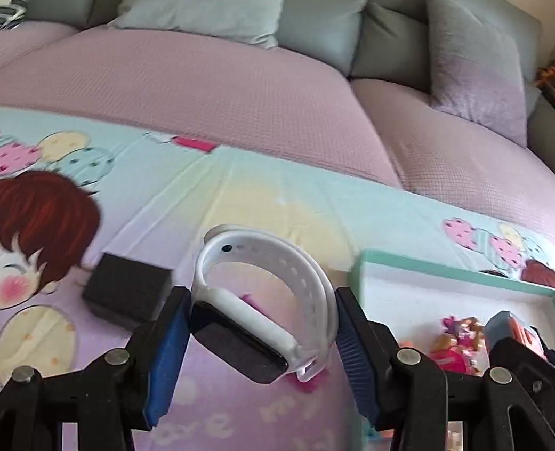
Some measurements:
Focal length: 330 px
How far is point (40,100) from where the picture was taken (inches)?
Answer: 13.6 in
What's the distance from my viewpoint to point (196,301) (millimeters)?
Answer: 100 mm
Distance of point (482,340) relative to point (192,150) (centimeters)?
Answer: 33.1 cm
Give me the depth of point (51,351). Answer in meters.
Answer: 0.158 m
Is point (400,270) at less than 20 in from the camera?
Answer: Yes
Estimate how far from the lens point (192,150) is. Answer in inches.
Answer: 13.2 in
